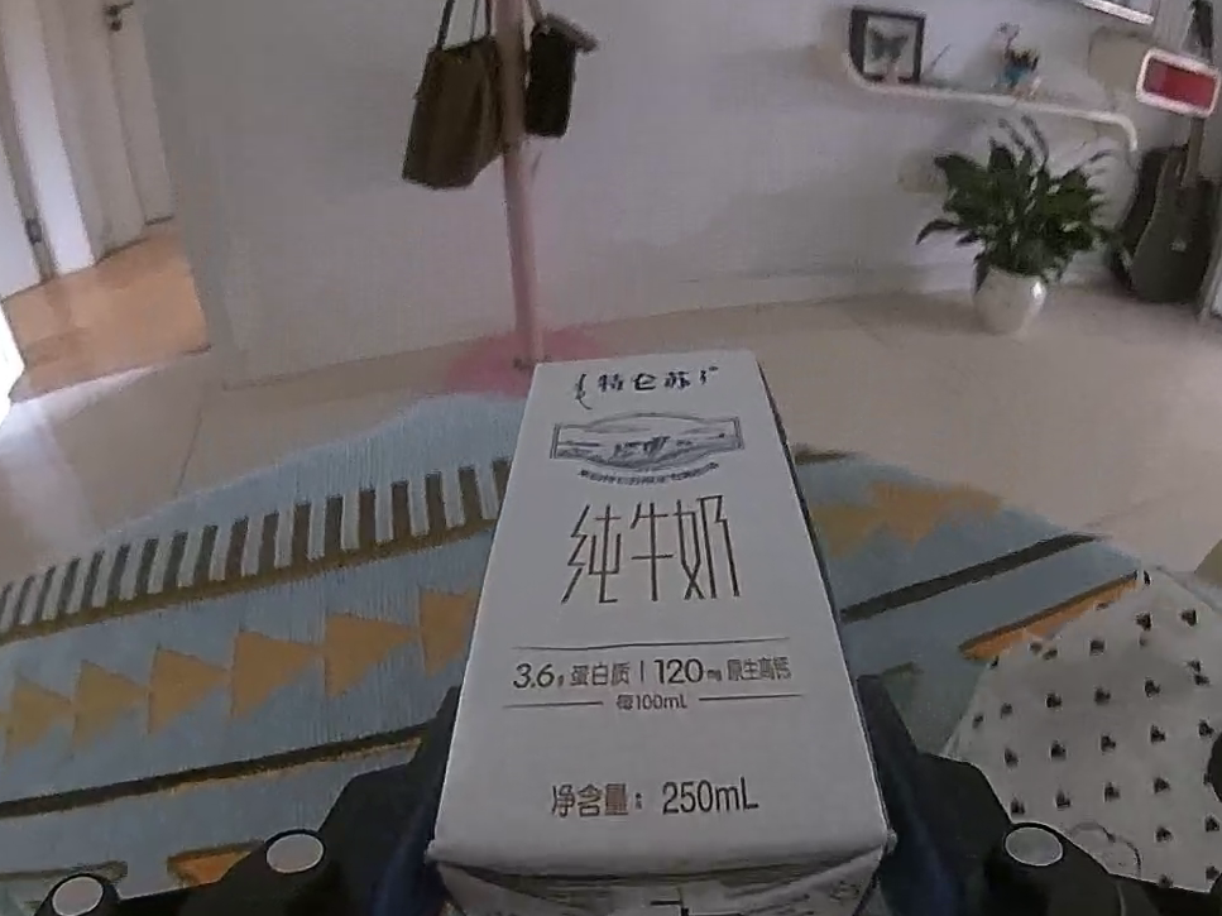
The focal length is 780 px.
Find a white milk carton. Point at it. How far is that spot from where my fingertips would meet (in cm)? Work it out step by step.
Where the fingertips would meet: at (667, 710), depth ≈ 13.1 cm
White milk carton: at (657, 632), depth ≈ 11.2 cm
Ahead = object depth - fingertip depth = 11.2 - 13.1 = -1.9 cm
Right of the fingertips ≈ -0.1 cm
Down from the fingertips ≈ -1.7 cm
Straight-line distance = √(ahead² + right² + down²) = √((-1.9)² + (-0.1)² + (-1.7)²) = 2.6 cm
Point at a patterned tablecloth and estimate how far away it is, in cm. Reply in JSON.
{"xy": [164, 682], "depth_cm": 17.6}
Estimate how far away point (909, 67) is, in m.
1.510
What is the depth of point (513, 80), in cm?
112.9
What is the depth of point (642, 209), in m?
1.597
